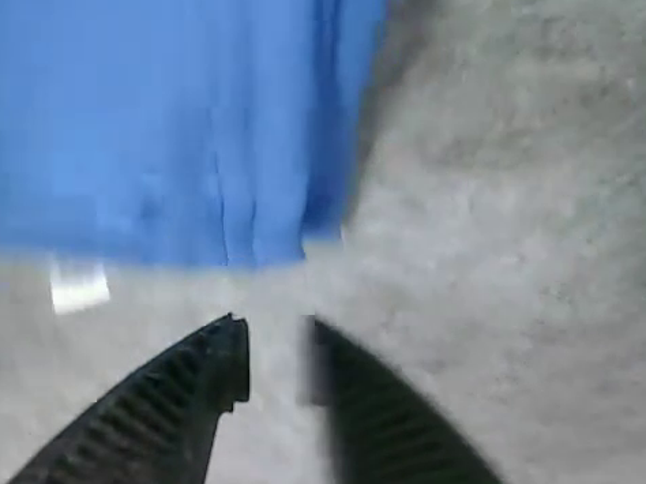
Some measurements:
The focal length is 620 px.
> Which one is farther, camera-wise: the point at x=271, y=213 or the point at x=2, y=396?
the point at x=2, y=396
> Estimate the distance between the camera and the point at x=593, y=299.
6.8 inches
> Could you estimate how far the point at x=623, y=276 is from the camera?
6.6 inches
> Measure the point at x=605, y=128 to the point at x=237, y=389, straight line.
3.9 inches
